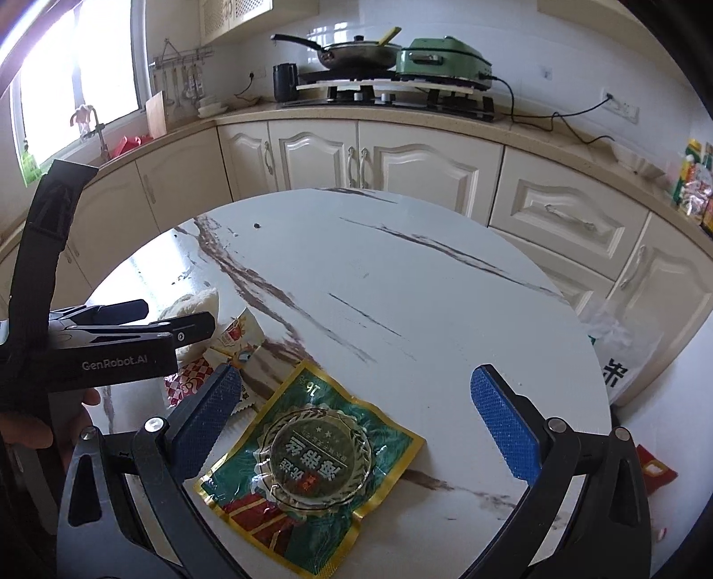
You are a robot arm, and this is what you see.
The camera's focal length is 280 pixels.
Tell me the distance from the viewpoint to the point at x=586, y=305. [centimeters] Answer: 55.3 centimeters
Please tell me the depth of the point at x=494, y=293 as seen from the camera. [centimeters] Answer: 23.4 centimeters
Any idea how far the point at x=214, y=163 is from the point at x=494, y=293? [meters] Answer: 1.363 meters
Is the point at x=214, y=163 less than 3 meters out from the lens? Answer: Yes
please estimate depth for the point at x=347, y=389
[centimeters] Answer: 17.1 centimeters
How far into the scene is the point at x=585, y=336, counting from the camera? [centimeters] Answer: 18.7 centimeters
